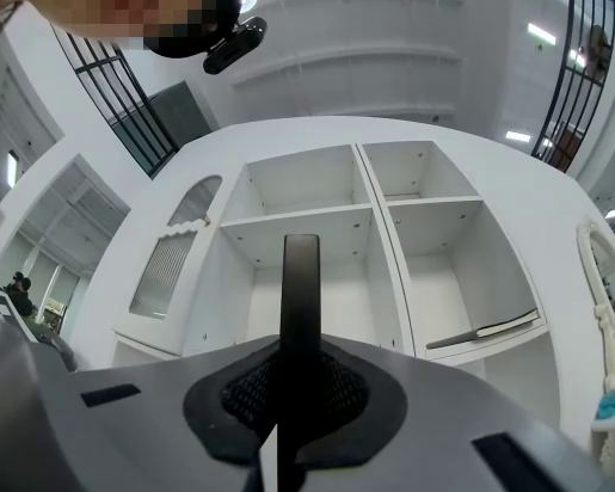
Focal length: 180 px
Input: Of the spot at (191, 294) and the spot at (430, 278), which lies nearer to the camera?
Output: the spot at (191, 294)
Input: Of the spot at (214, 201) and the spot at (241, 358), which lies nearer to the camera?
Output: the spot at (241, 358)
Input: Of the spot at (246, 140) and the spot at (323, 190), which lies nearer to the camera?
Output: the spot at (323, 190)
